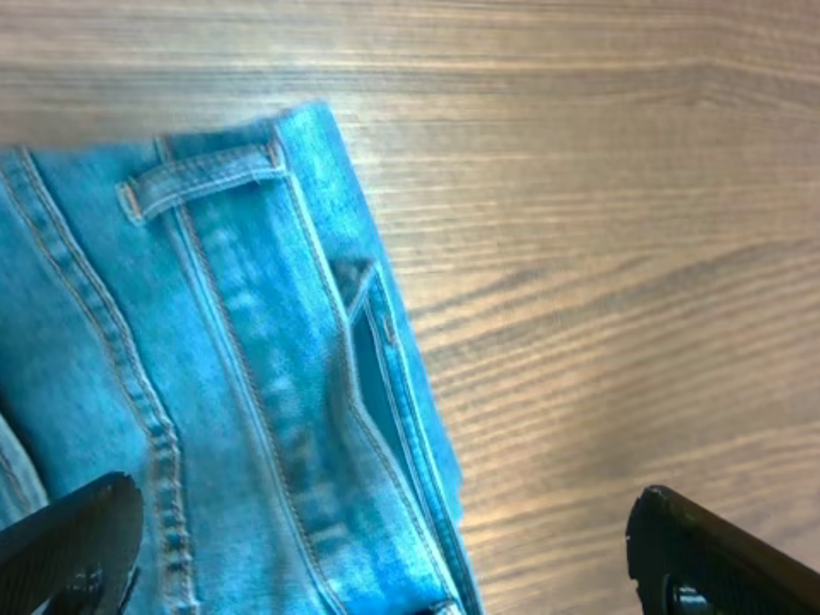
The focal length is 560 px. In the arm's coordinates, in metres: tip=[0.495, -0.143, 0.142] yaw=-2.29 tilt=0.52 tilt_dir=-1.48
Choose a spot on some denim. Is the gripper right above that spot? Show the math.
Denim: pixel (123, 313)
Spot straight below the gripper: (258, 359)
Offset right in the picture ≈ -0.047 m
Offset up in the picture ≈ 0.025 m
Picture right, in the arm's axes = (cos(yaw), sin(yaw)) = (cos(-2.29), sin(-2.29)) = (-0.659, -0.752)
Picture up, in the arm's axes = (-sin(yaw), cos(yaw)) = (0.752, -0.659)
Move = offset right × picture right + offset up × picture up = -0.047 × (-0.659, -0.752) + 0.025 × (0.752, -0.659) = (0.050, 0.019) m
Goal = tip + move = (0.495, -0.143) + (0.050, 0.019) = (0.545, -0.124) m
Length of the move = √(0.050² + 0.019²) = 0.053 m
Lined up (within 0.02 m)? 0.053 ≥ 0.02, so no
